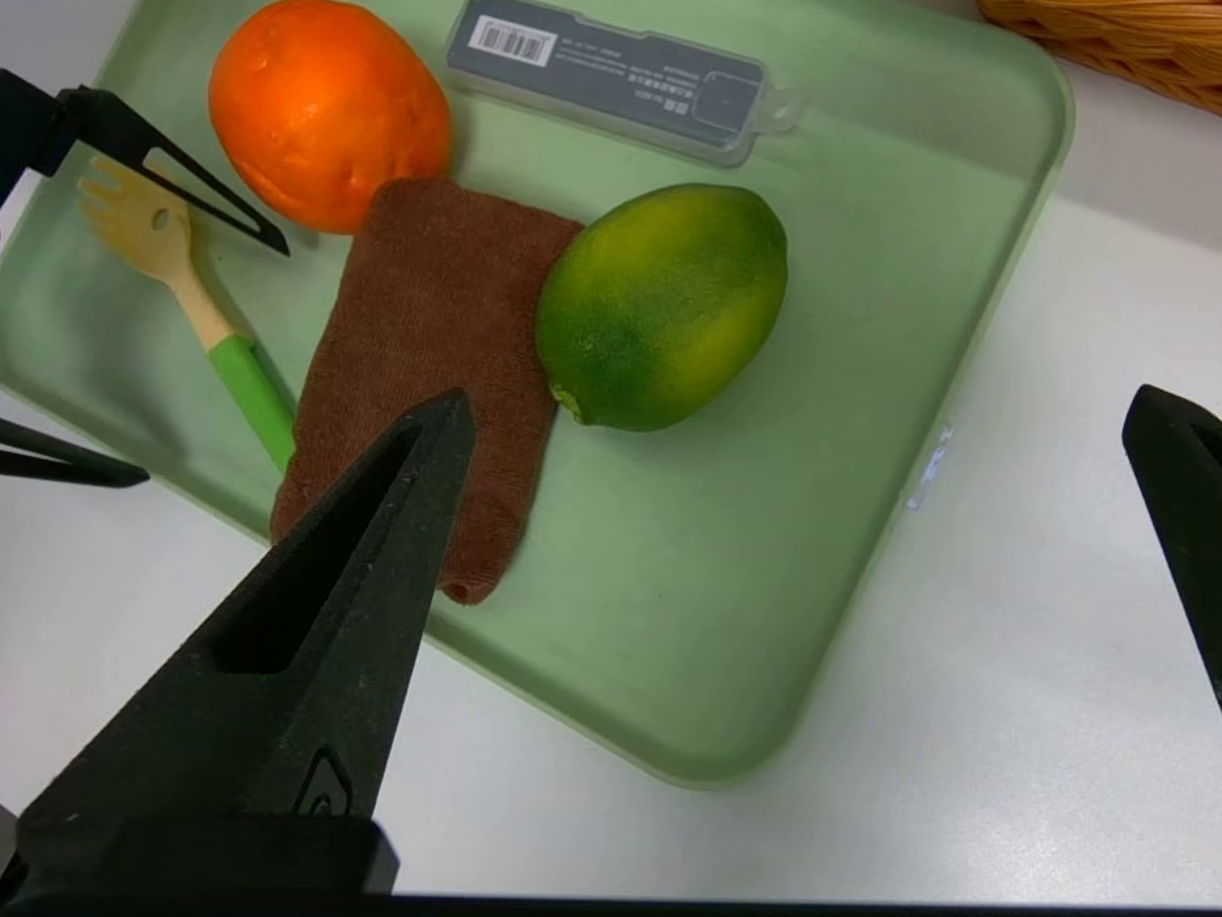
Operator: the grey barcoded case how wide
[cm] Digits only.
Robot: 3.8
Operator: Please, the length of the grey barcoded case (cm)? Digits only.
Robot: 13.6
